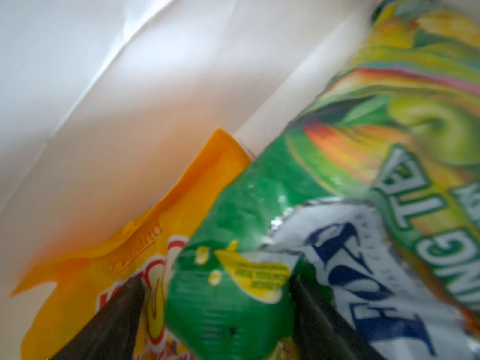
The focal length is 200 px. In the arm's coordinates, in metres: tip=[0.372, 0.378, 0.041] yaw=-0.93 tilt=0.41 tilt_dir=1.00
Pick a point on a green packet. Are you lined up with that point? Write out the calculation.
Green packet: pixel (413, 104)
Going straight down, the gripper lands at: (216, 287)
Gap right in the image ~ 0.065 m
Gap up in the image ~ 0.074 m
Image right, in the arm's axes = (cos(yaw), sin(yaw)) = (cos(-0.93), sin(-0.93)) = (0.598, -0.802)
Image up, in the arm's axes = (-sin(yaw), cos(yaw)) = (0.802, 0.598)
Move = gap right * image right + gap up * image up = 0.065 * (0.598, -0.802) + 0.074 * (0.802, 0.598) = (0.098, -0.008) m
Goal = tip + move = (0.372, 0.378) + (0.098, -0.008) = (0.470, 0.370) m
Distance to move = sqrt(0.098**2 + (-0.008)**2) = 0.098 m
Lined up (within 0.02 m)? 0.098 >= 0.02, so no
